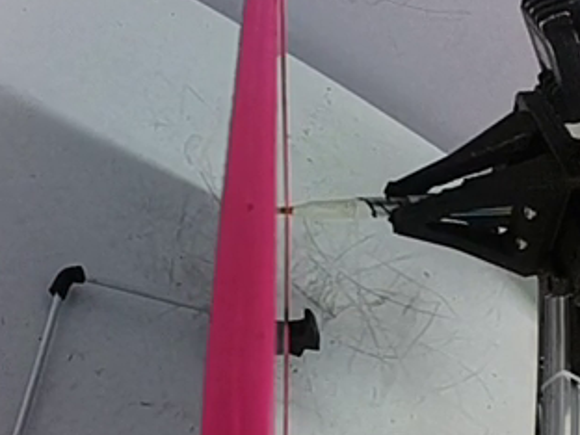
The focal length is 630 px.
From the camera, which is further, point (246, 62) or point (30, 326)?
point (30, 326)

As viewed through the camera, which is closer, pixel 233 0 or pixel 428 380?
pixel 428 380

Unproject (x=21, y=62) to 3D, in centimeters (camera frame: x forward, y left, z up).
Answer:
(50.0, 23.0, 13.4)

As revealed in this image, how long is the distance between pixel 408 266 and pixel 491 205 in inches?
10.72

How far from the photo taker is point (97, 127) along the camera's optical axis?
0.488 meters

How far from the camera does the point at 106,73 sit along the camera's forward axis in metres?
0.543

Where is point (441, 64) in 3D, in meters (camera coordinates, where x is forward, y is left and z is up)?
(0.709, -0.177, 0.178)

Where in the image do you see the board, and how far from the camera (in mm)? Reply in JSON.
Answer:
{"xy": [246, 331], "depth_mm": 65}

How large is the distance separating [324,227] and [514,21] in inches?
13.47

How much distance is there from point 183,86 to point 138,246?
8.27 inches

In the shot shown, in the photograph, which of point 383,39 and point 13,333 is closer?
point 13,333

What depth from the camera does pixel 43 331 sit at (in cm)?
34.5

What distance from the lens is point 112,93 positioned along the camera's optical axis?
525 mm

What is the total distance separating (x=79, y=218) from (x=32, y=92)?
0.457 feet

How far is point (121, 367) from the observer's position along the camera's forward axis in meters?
0.355

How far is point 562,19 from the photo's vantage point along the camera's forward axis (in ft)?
0.725

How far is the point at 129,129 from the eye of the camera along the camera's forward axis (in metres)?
0.503

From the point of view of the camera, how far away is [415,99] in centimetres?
74.1
